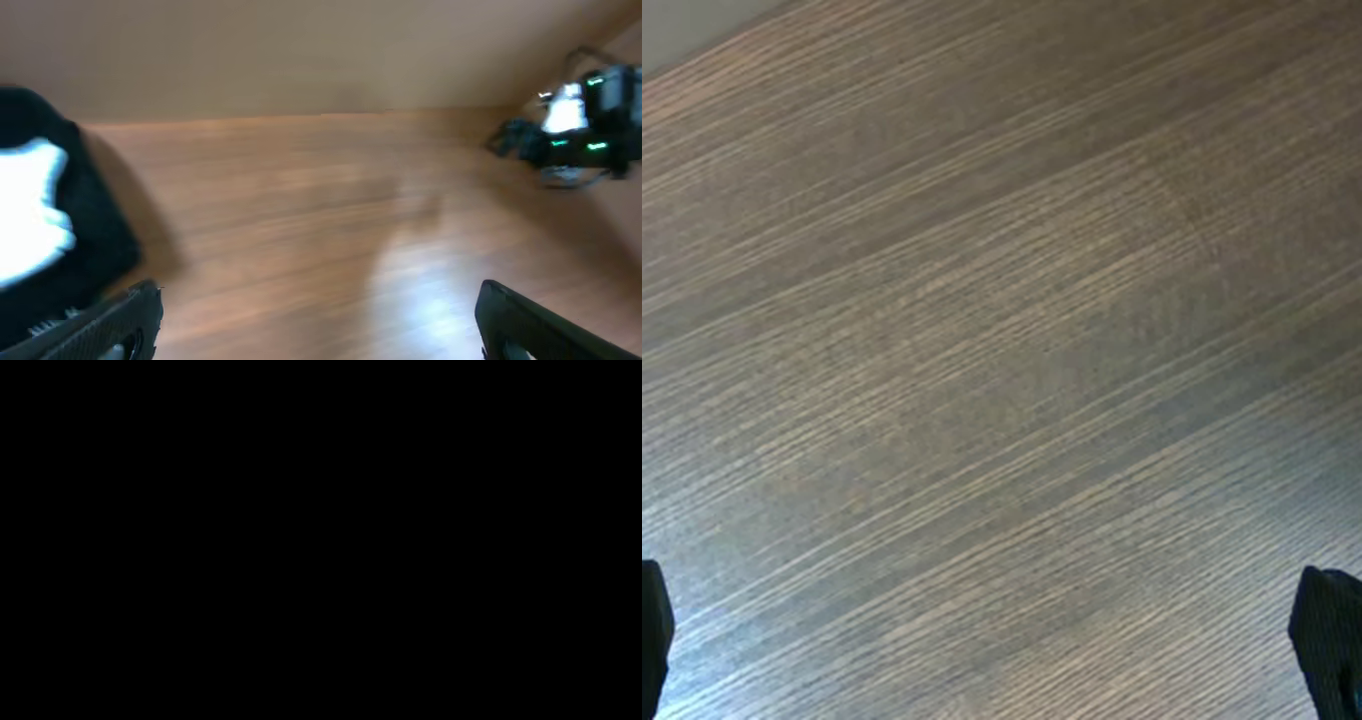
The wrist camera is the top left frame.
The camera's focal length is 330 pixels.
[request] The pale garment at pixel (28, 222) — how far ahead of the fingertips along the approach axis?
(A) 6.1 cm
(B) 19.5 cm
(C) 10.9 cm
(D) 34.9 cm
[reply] (B) 19.5 cm
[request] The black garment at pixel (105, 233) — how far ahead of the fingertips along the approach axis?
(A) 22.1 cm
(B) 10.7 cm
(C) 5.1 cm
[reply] (A) 22.1 cm
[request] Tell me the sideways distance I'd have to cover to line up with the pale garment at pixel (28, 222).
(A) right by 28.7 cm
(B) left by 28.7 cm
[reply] (B) left by 28.7 cm
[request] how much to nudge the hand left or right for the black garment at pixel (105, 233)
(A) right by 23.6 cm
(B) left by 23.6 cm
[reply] (B) left by 23.6 cm
